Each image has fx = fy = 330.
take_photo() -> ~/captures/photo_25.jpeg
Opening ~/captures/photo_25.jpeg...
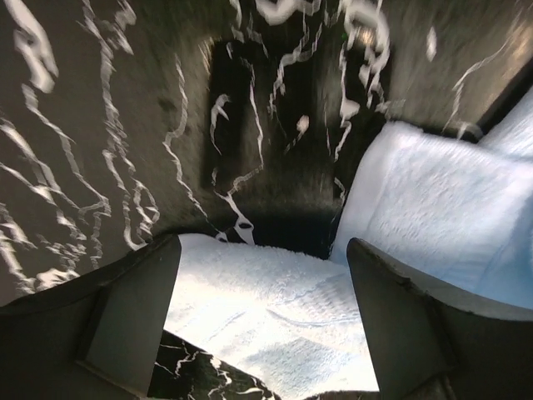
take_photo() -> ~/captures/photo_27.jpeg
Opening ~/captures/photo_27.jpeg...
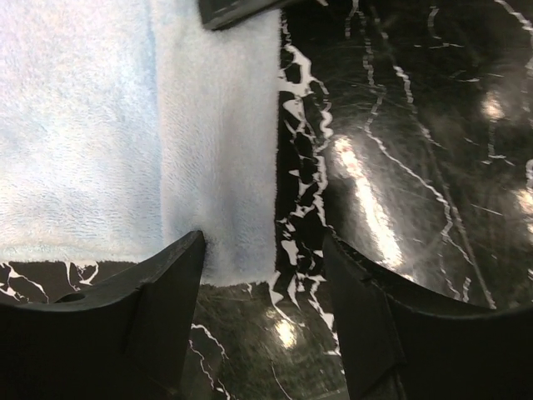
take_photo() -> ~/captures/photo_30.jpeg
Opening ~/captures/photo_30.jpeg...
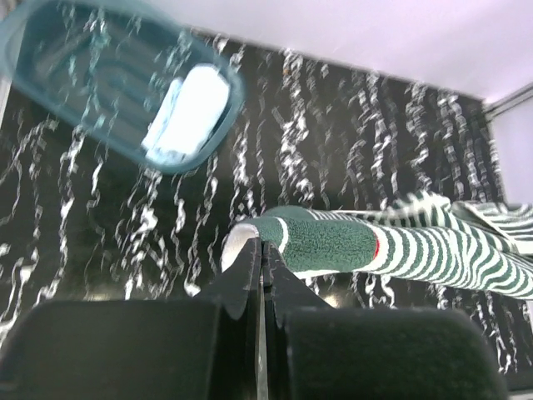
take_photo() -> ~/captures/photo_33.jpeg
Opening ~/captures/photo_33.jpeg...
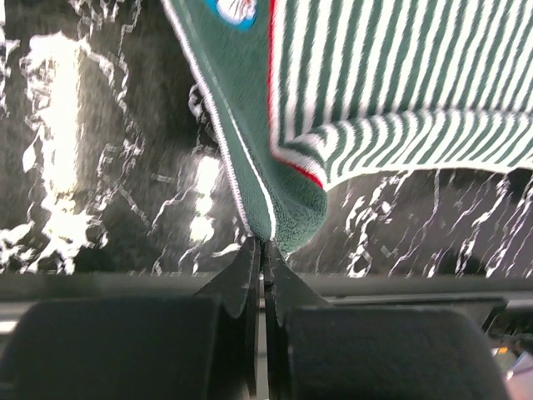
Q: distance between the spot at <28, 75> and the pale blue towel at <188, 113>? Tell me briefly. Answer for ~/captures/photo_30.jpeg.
~283 millimetres
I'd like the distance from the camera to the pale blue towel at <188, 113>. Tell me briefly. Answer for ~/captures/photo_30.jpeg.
I'd estimate 543 millimetres.
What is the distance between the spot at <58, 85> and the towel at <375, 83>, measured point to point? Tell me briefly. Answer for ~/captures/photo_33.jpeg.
I'd say 218 millimetres.
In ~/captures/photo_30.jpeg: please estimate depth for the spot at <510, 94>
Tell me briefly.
Somewhere near 894 millimetres.
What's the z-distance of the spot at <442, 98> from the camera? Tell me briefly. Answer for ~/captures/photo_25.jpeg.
Depth: 137 millimetres.
